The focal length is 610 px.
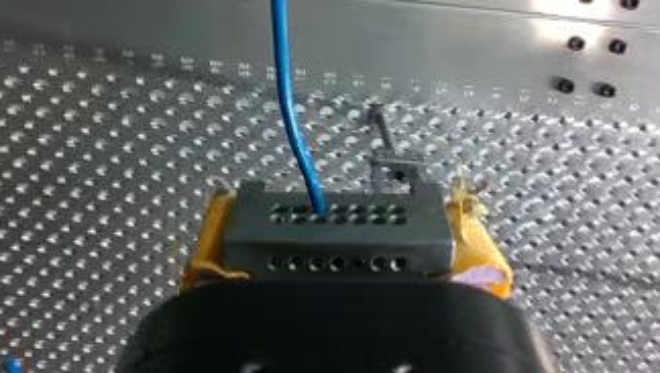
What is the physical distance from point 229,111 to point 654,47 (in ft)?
0.99

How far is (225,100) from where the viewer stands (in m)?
0.43

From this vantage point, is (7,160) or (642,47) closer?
(642,47)

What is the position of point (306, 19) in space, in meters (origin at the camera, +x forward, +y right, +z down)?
(0.414, -0.016, -0.114)

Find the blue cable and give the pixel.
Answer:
[284, 62]

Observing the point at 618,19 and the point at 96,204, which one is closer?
the point at 618,19

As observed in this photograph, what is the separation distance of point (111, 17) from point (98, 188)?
0.13m

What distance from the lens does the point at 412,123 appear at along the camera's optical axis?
1.456 ft

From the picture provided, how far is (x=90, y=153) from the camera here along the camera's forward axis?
451mm

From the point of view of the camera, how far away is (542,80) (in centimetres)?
43.1

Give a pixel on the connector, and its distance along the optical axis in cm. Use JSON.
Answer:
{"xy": [335, 247], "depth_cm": 11.2}

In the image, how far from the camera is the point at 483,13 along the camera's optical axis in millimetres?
414

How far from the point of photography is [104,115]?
1.439 feet

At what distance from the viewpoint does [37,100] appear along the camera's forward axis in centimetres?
43.4

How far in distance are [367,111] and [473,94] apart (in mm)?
76

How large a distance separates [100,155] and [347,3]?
210 millimetres

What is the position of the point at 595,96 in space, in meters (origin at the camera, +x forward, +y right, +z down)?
(0.436, 0.190, -0.064)

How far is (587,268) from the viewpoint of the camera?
1.601 feet

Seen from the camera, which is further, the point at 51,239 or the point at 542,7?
the point at 51,239
